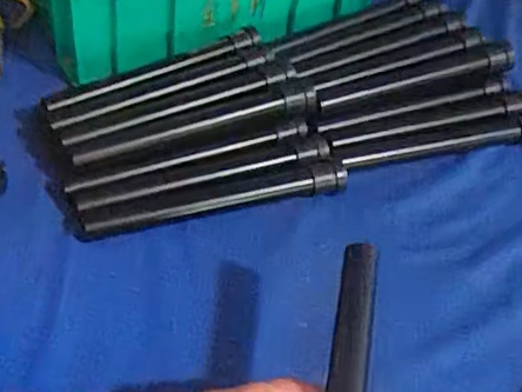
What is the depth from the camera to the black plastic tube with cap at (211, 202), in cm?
61.6
